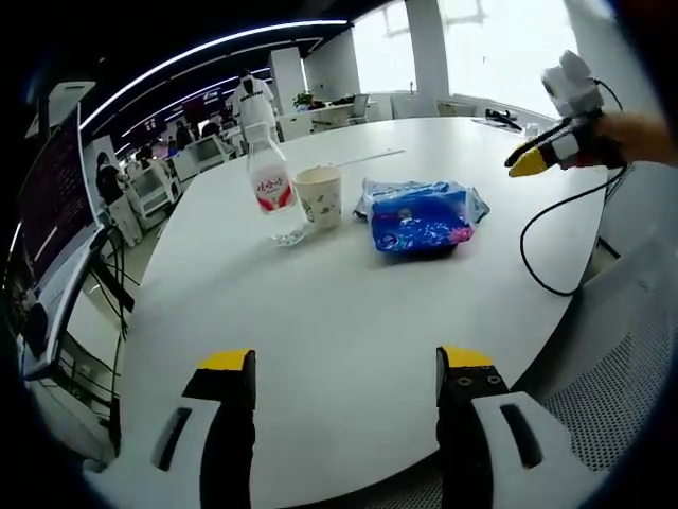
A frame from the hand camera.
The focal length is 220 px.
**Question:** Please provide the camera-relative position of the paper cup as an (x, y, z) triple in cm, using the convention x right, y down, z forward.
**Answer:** (-3.5, -7.4, 29.8)

